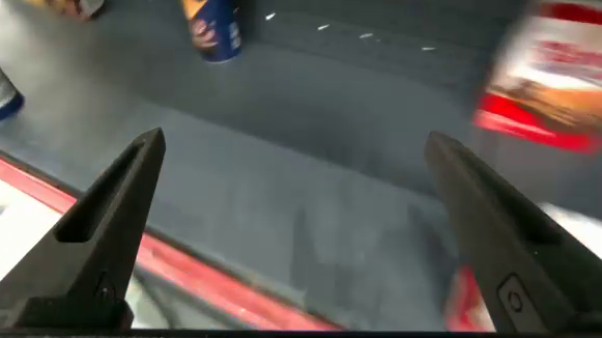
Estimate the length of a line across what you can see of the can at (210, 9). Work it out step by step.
True span ≈ 5.5 cm
Opposite edges: (186, 16), (230, 4)
Span in pixels = √((230 - 186)² + (16 - 4)²) = 46 px
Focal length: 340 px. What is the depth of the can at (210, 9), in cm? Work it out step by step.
Distance = focal length · true span / span in pixels = 340 · 5.5 / 46 = 40.7 cm
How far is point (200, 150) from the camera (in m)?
0.393
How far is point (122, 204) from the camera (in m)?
0.089
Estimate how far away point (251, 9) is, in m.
0.452
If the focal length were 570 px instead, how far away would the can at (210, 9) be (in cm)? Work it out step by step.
Distance = focal length · true span / span in pixels = 570 · 5.5 / 46 = 68.2 cm
